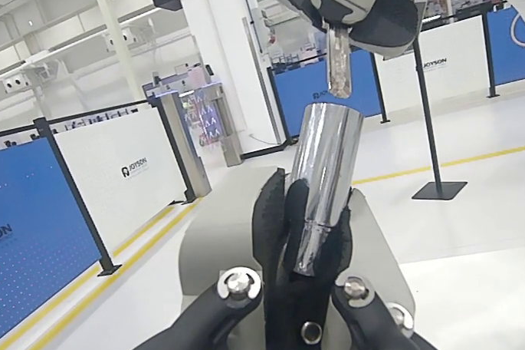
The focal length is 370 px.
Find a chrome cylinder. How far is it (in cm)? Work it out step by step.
Position in the image: (333, 127)
Edge pixels: (303, 274), (335, 103)
Apparent size = sqrt((335 - 303)^2 + (274 - 103)^2) = 174 px
Real size ≈ 5.2 cm
Distance from the camera = focal length * real size / apparent size = 370 * 5.2 / 174 = 11.1 cm
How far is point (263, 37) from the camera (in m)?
5.056
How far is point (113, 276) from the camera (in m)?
2.712
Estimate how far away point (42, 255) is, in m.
2.286
